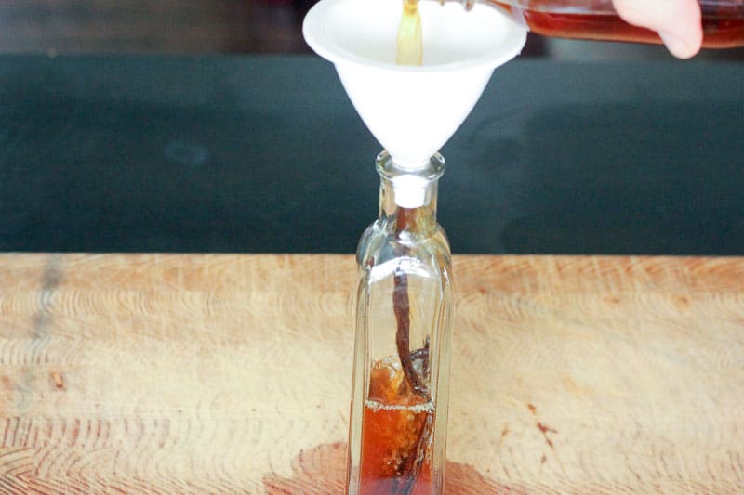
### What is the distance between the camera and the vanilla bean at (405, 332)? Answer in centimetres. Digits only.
64.3

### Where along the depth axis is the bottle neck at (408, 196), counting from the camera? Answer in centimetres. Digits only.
61.3

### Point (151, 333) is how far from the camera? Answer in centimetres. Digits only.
75.8

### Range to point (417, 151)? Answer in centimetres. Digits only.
60.1

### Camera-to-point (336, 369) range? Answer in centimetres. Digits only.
74.4

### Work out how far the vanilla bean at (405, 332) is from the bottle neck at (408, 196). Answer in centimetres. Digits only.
6.5

